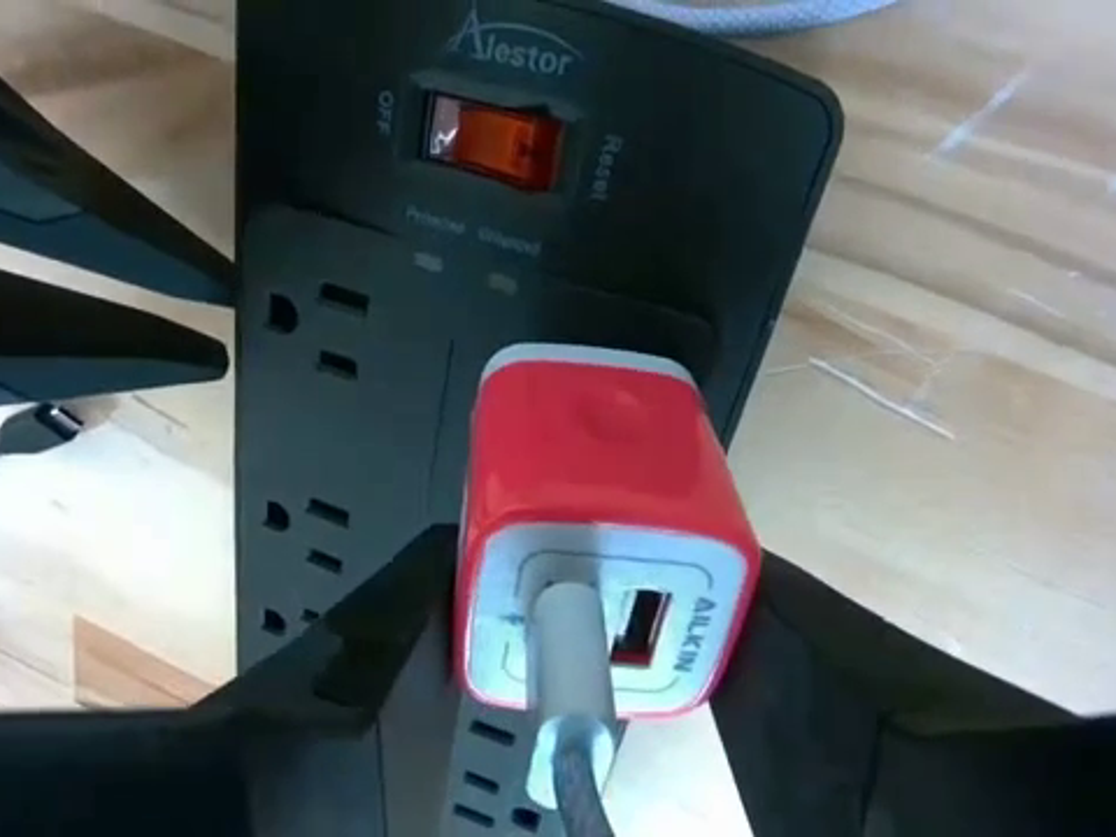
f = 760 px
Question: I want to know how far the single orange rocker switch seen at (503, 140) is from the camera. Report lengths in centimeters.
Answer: Approx. 10.7 centimeters.

